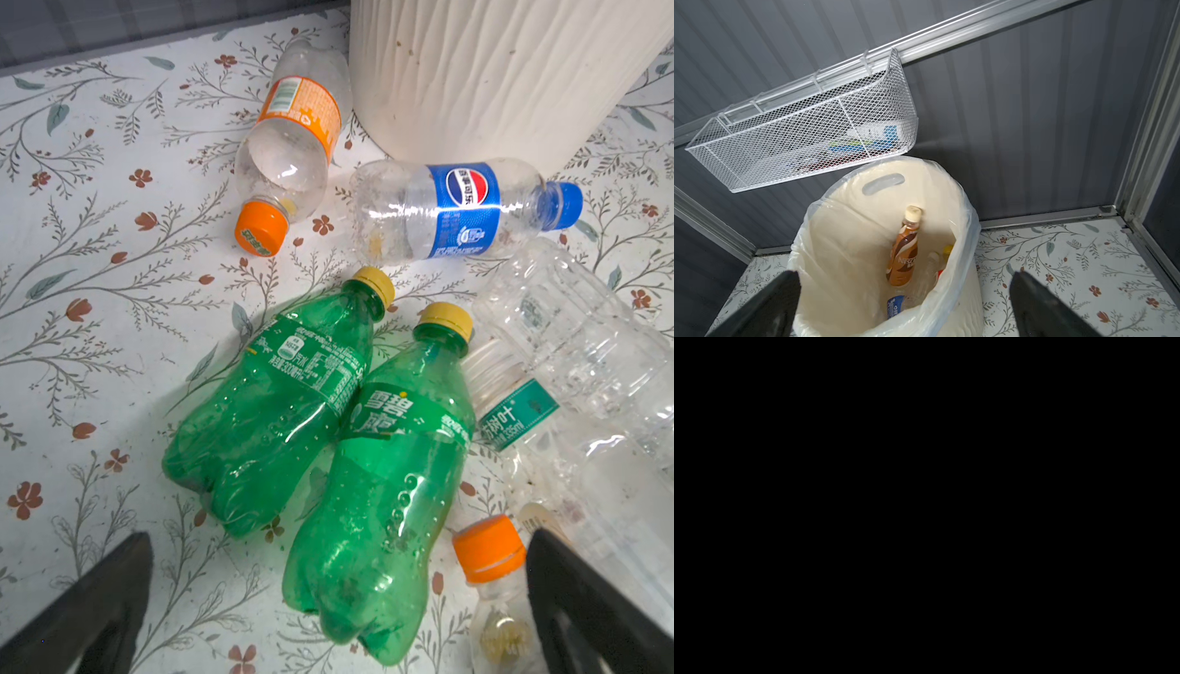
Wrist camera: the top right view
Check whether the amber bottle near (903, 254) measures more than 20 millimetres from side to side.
yes

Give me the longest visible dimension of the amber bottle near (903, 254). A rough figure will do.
roughly 170 millimetres

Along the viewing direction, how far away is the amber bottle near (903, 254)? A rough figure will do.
roughly 448 millimetres

